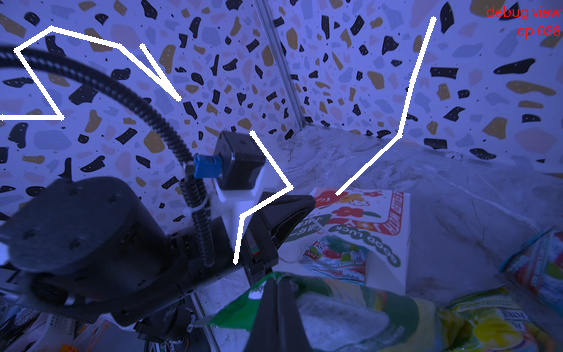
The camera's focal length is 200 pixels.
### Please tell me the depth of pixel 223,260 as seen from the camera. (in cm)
Around 17.8cm.

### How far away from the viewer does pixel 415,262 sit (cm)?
Around 39.6cm.

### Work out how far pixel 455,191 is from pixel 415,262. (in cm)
Around 20.4cm.

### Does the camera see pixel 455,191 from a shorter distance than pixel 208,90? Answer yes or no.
Yes.

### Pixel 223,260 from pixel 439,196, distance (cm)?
Around 52.6cm.

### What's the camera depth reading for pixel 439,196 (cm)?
Around 46.9cm.

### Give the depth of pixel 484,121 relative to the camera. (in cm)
Around 45.7cm.

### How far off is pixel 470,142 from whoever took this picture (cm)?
Around 50.5cm.

